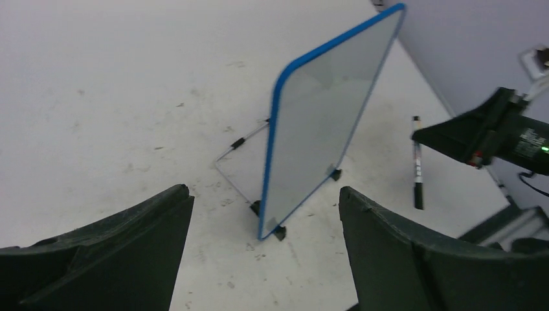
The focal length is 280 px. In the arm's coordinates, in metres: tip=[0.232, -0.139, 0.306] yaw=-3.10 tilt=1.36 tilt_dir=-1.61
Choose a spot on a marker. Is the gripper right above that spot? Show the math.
Marker: pixel (416, 158)
Going straight down, the gripper lands at: (201, 258)
Error right in the picture ~ 0.293 m
Error up in the picture ~ 0.144 m
Picture right, in the arm's axes = (cos(yaw), sin(yaw)) = (cos(-3.10), sin(-3.10)) = (-0.999, -0.042)
Picture up, in the arm's axes = (-sin(yaw), cos(yaw)) = (0.042, -0.999)
Move = error right * picture right + error up * picture up = 0.293 * (-0.999, -0.042) + 0.144 * (0.042, -0.999) = (-0.287, -0.156) m
Goal = tip + move = (0.232, -0.139) + (-0.287, -0.156) = (-0.055, -0.295) m
Length of the move = sqrt((-0.287)**2 + (-0.156)**2) = 0.327 m
Lined up (within 0.02 m)? 0.327 >= 0.02, so no
